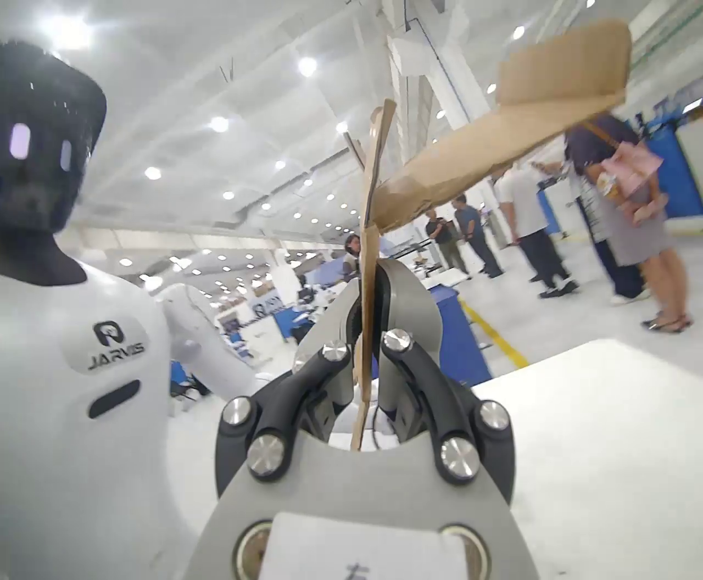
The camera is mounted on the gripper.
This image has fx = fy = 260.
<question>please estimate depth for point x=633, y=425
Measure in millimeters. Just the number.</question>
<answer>426</answer>
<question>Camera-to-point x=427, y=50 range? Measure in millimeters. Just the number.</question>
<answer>3890</answer>
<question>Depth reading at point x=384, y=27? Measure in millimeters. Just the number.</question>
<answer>3663</answer>
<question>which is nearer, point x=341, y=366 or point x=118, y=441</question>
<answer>point x=341, y=366</answer>
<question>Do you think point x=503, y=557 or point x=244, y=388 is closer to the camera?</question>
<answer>point x=503, y=557</answer>
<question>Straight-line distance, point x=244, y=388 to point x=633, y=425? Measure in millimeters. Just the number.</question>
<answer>751</answer>
